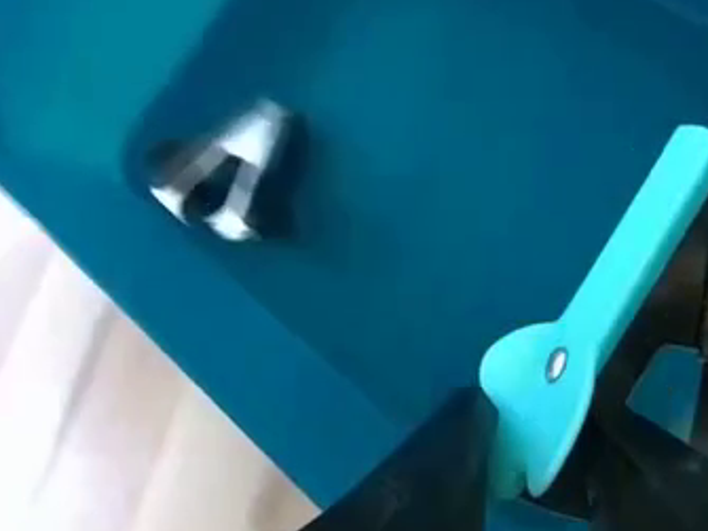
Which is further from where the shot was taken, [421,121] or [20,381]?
[20,381]

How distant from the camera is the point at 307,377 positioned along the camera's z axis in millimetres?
219

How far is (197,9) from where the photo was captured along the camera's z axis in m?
0.29

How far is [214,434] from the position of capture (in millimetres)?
257

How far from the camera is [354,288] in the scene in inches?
9.51

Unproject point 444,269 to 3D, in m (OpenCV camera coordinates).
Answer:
(0.031, 0.002, 0.228)

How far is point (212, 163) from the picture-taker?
0.25 m

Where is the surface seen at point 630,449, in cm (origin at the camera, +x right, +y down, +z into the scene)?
(3.3, 2.2, 7.7)

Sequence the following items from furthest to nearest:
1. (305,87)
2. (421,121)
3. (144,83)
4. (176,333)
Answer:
(144,83) > (305,87) > (421,121) > (176,333)

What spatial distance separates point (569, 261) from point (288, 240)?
0.336 ft

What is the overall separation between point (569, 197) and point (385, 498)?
0.17 metres

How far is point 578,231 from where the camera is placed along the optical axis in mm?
210

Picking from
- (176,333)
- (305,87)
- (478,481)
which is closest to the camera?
(478,481)

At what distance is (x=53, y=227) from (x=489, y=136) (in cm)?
13.7

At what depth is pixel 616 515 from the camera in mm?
79

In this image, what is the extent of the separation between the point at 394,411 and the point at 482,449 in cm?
14.2

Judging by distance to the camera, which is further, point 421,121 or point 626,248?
point 421,121

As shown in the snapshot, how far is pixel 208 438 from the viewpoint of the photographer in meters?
0.26

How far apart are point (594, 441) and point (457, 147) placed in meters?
0.16

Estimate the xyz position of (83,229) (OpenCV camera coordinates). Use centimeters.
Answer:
(-8.2, -1.1, 22.9)

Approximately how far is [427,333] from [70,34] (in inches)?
6.50

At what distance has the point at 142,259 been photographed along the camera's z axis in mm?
233

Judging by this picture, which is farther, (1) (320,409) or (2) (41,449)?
(2) (41,449)
